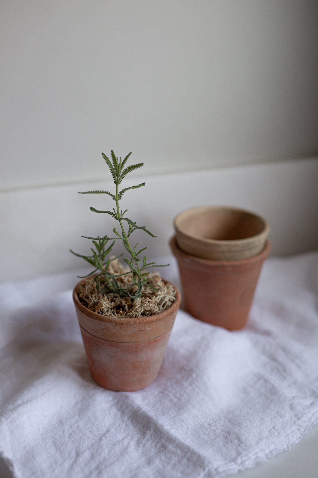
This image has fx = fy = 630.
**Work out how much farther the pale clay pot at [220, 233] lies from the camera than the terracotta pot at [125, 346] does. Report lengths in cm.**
19

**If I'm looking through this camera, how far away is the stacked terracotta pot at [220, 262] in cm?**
66

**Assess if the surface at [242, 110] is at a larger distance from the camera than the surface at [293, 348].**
yes

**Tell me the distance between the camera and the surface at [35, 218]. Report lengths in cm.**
69

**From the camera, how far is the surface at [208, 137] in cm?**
76

